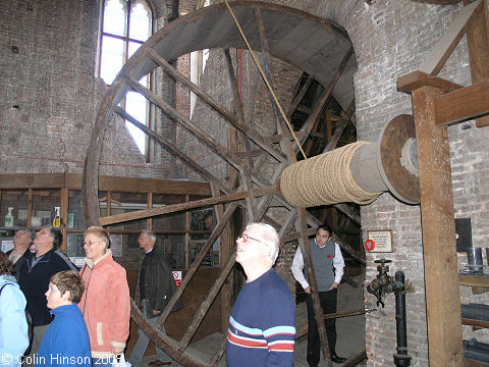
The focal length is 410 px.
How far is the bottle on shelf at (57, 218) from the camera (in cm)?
589.1
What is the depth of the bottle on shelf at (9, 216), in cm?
620.7
